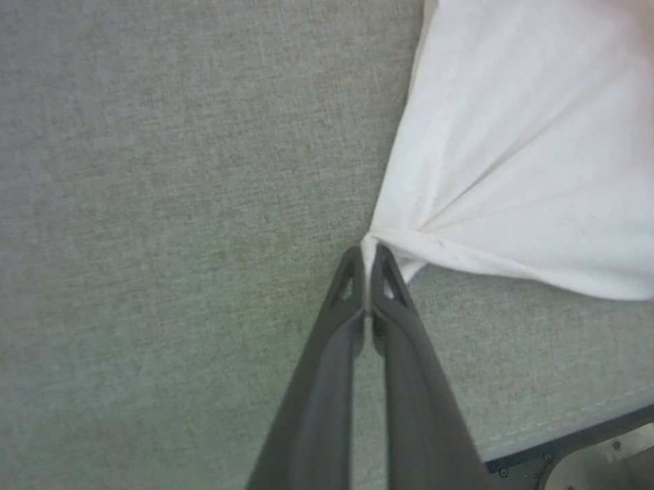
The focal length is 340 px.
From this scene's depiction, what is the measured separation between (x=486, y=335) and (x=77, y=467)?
0.443 feet

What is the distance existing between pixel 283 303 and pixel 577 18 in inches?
5.45

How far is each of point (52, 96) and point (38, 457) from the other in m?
0.115

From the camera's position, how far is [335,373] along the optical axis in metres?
0.068

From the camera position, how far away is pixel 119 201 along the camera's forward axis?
0.108 m

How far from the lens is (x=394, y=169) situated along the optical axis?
0.339 feet

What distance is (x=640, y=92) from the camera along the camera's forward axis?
0.321 feet

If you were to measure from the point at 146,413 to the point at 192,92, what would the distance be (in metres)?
0.102

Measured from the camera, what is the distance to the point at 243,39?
109mm

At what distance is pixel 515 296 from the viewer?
106 mm

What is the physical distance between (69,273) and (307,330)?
0.076 metres

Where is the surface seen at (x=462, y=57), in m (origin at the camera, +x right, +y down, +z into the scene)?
(0.044, -0.061, 0.101)

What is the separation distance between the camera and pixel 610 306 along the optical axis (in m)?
0.106

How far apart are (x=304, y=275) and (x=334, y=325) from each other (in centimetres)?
3.2

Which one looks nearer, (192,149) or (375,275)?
(375,275)

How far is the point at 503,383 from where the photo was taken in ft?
0.348

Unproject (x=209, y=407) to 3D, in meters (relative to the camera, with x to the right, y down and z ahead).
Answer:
(-0.036, 0.050, 0.105)

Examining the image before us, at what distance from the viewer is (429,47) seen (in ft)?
0.335

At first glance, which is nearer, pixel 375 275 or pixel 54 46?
pixel 375 275

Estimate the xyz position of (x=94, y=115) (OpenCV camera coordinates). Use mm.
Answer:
(-75, -42, 110)

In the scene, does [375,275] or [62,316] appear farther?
[62,316]
